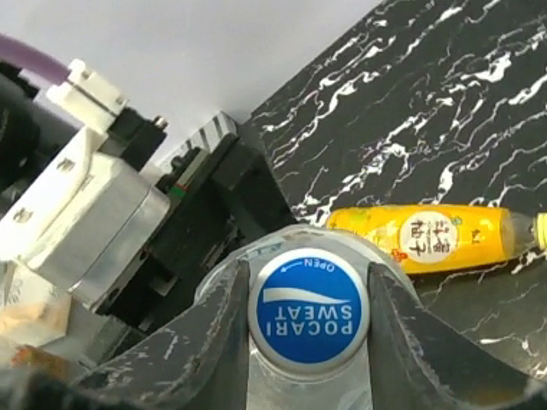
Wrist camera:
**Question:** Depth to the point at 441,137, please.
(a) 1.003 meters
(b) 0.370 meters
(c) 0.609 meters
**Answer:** c

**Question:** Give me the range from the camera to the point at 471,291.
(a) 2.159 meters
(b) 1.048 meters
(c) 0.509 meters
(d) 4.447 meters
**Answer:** c

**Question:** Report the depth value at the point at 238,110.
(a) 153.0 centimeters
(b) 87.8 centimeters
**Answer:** b

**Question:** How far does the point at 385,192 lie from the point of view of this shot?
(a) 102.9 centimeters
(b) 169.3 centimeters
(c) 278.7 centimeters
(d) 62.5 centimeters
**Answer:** d

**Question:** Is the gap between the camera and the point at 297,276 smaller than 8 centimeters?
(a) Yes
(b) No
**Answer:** b

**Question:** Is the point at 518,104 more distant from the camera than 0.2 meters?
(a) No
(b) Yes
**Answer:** b

